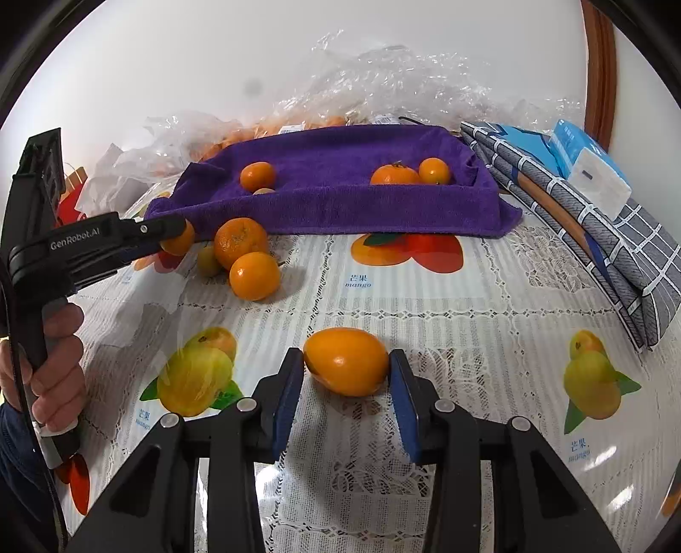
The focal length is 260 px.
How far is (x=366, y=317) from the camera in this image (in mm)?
152

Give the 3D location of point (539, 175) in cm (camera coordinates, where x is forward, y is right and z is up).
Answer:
(17.8, 18.2, 10.7)

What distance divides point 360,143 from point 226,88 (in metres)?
0.358

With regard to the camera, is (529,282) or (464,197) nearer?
(529,282)

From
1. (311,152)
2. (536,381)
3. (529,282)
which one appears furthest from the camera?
(311,152)

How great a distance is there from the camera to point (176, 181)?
0.378 meters

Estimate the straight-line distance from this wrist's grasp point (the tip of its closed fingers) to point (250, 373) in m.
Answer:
0.055

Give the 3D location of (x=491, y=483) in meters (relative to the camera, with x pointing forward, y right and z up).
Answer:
(0.080, 0.066, -0.088)

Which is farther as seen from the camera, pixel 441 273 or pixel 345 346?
pixel 441 273

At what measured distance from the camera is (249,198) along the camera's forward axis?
195 millimetres

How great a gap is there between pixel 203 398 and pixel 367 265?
136 mm

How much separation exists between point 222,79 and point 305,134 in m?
0.300

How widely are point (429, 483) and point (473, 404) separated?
44mm

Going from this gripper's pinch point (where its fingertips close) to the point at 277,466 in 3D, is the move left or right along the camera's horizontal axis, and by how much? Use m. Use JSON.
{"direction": "left", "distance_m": 0.033}

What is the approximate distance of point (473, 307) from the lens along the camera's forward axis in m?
0.148

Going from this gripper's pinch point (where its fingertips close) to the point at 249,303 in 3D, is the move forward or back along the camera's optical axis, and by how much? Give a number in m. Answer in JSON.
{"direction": "forward", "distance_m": 0.040}

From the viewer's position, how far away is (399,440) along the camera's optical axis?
10.2 cm

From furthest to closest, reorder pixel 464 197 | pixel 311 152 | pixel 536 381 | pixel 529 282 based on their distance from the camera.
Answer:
pixel 311 152
pixel 464 197
pixel 529 282
pixel 536 381

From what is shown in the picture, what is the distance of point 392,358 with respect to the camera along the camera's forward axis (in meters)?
0.113

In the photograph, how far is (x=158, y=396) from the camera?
0.122 m

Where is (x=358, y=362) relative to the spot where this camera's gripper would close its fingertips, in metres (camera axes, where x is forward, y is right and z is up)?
(-0.023, 0.004, 0.006)

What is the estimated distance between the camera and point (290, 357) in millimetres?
107

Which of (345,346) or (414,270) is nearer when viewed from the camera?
(345,346)

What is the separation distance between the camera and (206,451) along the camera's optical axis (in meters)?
0.061

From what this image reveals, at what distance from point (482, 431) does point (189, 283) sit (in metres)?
0.219

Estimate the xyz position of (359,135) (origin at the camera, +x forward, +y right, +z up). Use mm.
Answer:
(325, 20, 217)

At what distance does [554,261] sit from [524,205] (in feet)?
0.280
